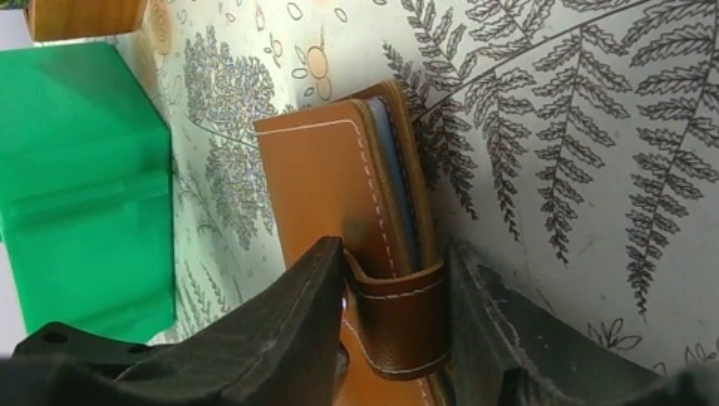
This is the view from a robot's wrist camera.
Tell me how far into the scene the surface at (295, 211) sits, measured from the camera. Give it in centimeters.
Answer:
about 17.8 centimeters
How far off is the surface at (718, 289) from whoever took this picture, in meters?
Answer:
about 0.099 meters
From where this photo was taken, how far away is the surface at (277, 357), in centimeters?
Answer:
about 8.0 centimeters
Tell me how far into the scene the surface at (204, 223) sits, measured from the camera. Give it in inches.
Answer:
about 12.4 inches
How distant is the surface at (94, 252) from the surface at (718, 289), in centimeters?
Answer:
about 30.0 centimeters
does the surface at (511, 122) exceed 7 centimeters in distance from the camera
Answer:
yep
